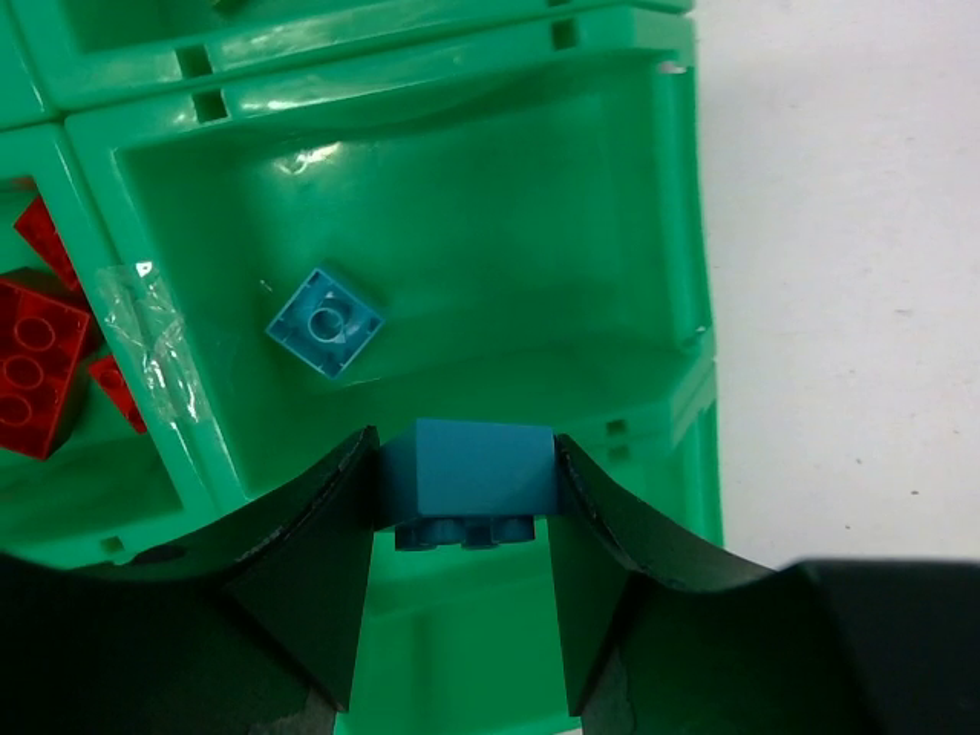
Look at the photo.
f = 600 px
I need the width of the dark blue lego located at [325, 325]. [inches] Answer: It measures about 1.3 inches.
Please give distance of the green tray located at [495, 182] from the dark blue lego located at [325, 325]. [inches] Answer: Somewhere around 3.4 inches.
